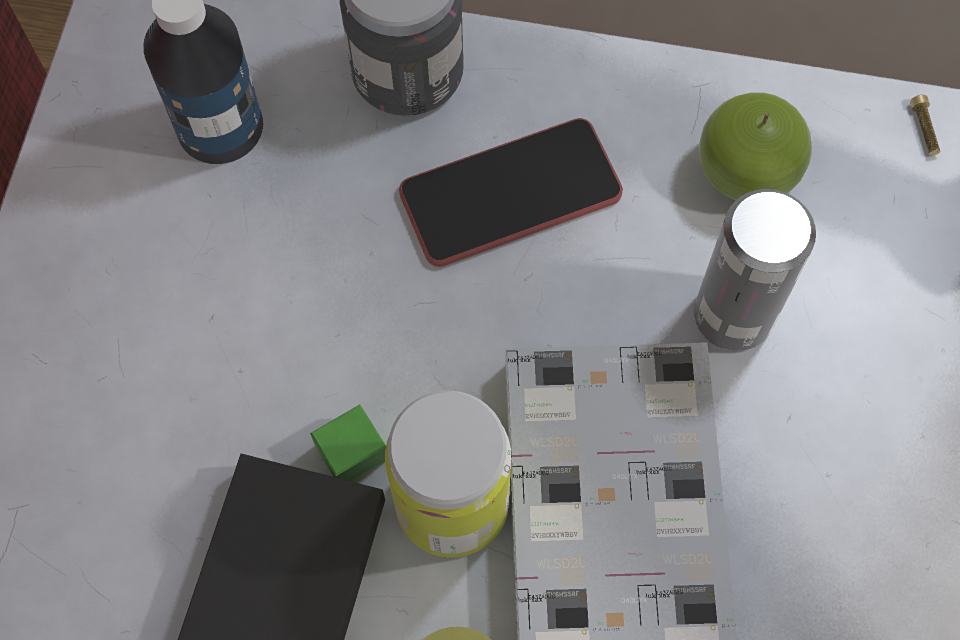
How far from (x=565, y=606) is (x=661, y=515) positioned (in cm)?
8.0

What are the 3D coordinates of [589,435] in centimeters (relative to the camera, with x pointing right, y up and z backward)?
(6.7, -7.1, -86.7)

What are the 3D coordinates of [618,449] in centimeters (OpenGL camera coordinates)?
(8.5, -7.9, -86.3)

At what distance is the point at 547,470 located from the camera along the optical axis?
0.859 meters

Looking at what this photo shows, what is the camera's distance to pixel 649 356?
0.886 meters

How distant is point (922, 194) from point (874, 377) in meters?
0.141

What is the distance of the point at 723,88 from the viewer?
0.995 meters

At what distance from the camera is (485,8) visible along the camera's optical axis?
153.0 cm

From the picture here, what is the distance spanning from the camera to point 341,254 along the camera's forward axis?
94.8 cm

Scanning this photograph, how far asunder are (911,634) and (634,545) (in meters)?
0.178

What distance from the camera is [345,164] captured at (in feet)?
3.194

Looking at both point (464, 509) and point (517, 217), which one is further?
point (517, 217)

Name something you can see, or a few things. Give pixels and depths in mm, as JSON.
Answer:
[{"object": "phone", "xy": [510, 192], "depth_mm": 956}, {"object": "jar", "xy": [449, 473], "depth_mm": 761}]

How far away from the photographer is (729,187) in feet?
3.030

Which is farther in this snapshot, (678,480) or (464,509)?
(678,480)

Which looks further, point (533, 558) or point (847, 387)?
point (847, 387)

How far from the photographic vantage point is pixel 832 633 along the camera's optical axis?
85.1cm
